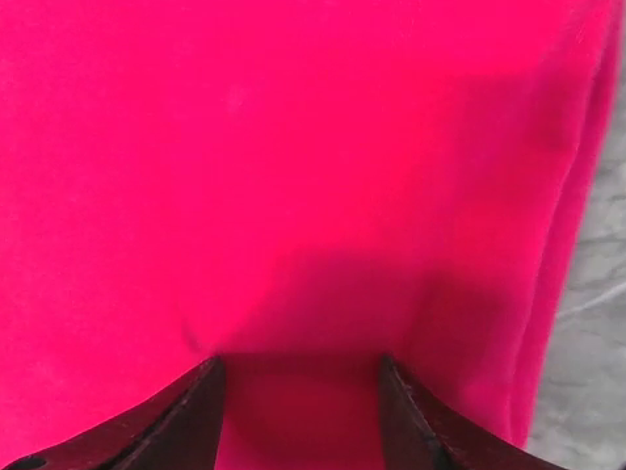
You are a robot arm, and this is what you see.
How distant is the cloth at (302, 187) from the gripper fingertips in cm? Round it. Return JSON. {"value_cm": 5}
